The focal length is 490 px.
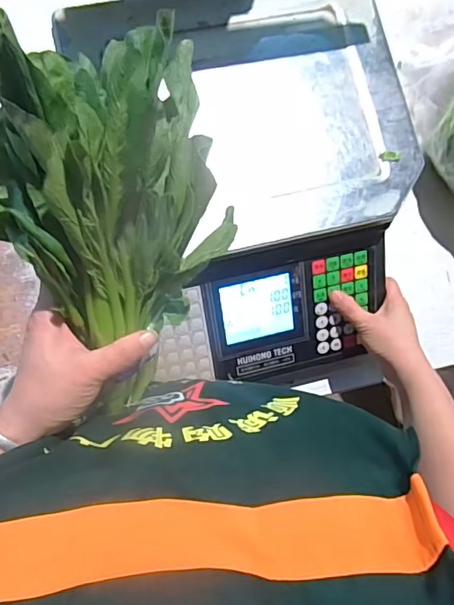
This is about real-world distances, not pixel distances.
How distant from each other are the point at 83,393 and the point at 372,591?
0.212m

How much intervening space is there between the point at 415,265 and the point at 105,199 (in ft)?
1.721

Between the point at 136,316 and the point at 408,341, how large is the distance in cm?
31.9

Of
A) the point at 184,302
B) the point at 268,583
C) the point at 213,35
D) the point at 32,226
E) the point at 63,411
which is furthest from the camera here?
the point at 213,35

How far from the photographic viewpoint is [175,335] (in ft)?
1.747

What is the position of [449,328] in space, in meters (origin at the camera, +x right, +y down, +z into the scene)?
(0.299, 0.037, 0.681)

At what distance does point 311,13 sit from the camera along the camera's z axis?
539 millimetres

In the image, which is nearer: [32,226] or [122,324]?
[32,226]

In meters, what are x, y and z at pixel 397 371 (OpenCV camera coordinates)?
(0.178, 0.074, 0.522)

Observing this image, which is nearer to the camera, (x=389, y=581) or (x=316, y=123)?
(x=389, y=581)

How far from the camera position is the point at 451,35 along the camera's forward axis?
2.235ft

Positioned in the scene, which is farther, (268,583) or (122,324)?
(122,324)

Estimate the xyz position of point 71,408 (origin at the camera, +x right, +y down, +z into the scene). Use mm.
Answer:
(-108, 74, 328)

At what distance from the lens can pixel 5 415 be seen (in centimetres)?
32.5

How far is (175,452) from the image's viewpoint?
0.280m

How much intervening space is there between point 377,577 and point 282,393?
176mm

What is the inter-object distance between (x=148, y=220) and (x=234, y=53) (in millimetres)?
290

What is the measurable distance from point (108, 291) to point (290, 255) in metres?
0.259

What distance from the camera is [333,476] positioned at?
0.268 m

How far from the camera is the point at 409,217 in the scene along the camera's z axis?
0.699m

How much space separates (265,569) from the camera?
0.685 feet

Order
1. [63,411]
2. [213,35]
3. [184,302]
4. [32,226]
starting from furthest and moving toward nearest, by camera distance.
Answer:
[213,35]
[184,302]
[63,411]
[32,226]

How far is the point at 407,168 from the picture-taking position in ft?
1.732
